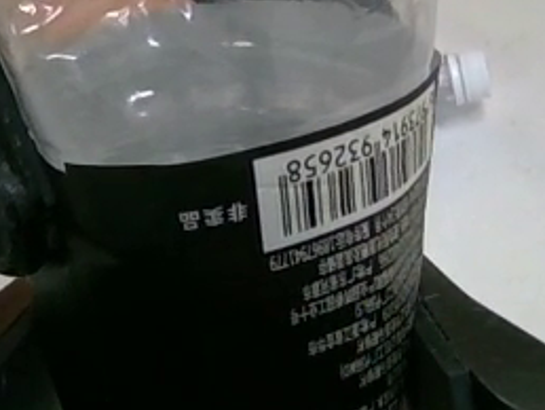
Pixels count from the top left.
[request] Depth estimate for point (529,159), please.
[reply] about 0.477 metres
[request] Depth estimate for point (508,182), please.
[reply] about 0.475 metres
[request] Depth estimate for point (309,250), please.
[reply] about 0.087 metres
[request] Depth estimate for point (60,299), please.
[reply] about 0.094 metres
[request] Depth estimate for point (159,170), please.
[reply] about 0.079 metres
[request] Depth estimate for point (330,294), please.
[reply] about 0.090 metres
